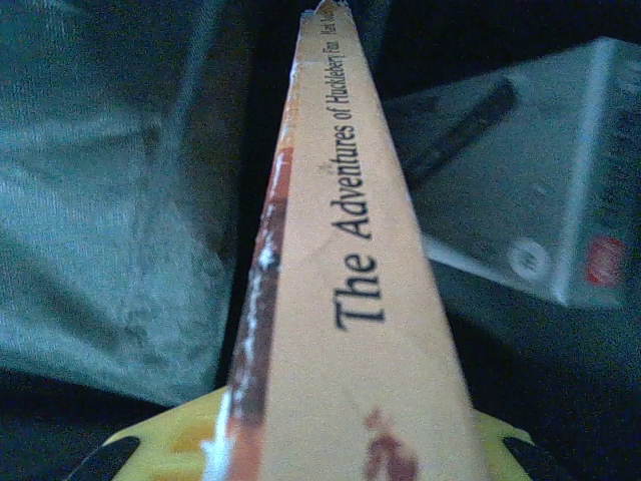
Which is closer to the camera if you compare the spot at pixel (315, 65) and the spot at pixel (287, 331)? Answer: spot at pixel (287, 331)
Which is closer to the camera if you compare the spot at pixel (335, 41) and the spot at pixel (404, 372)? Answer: spot at pixel (404, 372)
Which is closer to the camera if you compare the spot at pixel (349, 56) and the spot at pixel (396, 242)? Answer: spot at pixel (396, 242)
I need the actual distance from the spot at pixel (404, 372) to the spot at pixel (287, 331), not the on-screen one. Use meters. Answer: 0.015
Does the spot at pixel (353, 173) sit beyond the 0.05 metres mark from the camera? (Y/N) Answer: Y
